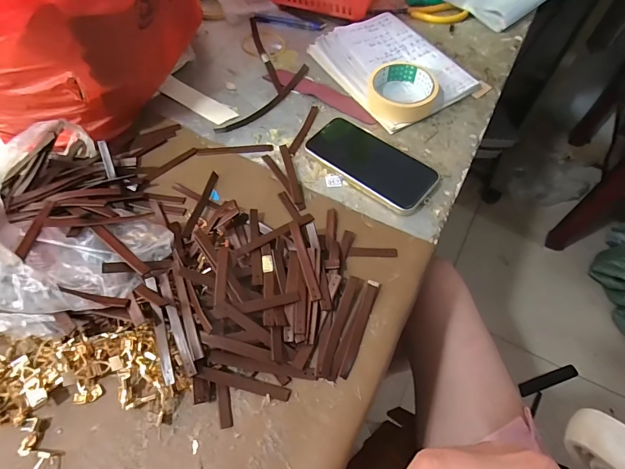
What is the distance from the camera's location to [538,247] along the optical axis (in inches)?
46.89

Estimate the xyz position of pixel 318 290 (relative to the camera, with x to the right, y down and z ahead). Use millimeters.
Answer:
(6, 54, 353)

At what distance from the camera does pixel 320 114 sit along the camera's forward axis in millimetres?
504

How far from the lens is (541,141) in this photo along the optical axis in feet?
4.231

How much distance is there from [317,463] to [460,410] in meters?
0.261

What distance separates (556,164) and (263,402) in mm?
1449

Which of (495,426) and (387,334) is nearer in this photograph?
(387,334)

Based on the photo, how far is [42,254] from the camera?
0.336m

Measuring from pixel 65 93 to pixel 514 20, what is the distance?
0.651 metres

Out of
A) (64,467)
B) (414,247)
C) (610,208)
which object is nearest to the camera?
(64,467)

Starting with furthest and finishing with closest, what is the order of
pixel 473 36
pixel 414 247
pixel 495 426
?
pixel 473 36
pixel 495 426
pixel 414 247

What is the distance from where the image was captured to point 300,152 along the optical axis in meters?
0.465

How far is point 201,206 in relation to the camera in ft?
1.357

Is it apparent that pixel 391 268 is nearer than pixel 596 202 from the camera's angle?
Yes

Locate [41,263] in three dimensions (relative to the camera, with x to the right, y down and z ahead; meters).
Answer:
(-0.240, 0.026, 0.328)

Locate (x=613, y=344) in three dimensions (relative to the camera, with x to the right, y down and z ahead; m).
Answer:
(0.832, 0.305, 1.021)

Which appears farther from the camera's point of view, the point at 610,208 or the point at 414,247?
the point at 610,208

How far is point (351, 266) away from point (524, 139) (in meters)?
1.248

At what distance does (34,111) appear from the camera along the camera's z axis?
42.0cm

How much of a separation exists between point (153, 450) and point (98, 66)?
15.50 inches

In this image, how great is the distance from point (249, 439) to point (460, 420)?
0.982 ft

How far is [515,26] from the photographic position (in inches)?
23.77

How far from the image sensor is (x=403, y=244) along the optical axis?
39.5 cm
